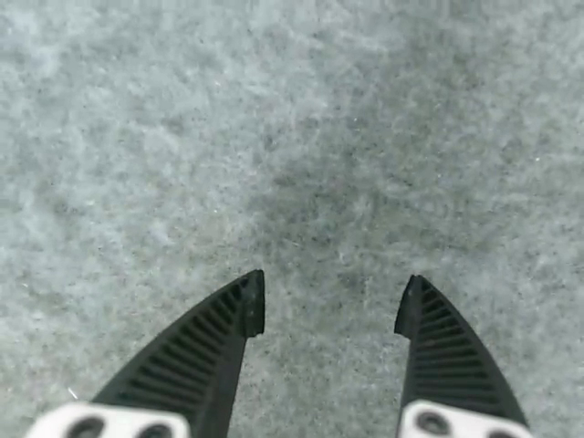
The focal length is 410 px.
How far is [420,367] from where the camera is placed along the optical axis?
89 millimetres

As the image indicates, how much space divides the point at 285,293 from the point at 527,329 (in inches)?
3.37

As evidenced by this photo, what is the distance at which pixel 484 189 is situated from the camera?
0.139m

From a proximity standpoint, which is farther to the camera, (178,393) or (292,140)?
(292,140)

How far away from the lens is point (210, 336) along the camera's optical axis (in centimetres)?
9.9

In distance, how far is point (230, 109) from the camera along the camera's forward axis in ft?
0.442

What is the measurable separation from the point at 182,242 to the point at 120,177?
0.029 metres

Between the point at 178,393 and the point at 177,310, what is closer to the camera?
the point at 178,393

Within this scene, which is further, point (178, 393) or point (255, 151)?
point (255, 151)

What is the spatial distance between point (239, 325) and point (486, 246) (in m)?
0.089

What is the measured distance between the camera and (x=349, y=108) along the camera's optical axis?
0.445 ft

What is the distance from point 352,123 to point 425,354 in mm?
75

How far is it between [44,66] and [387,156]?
0.374 feet

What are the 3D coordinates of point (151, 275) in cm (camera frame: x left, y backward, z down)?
(4.6, -14.1, 2.0)

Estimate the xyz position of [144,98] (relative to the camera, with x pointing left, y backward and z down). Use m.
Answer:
(0.046, -0.134, -0.038)

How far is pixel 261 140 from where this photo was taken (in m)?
0.136

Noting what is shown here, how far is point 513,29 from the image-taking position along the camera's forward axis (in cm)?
13.4

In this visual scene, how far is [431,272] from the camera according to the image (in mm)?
142

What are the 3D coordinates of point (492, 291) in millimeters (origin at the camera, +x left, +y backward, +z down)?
(-71, -143, 26)

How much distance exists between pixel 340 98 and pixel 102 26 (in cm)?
7.9

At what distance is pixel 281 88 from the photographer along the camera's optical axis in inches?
5.29
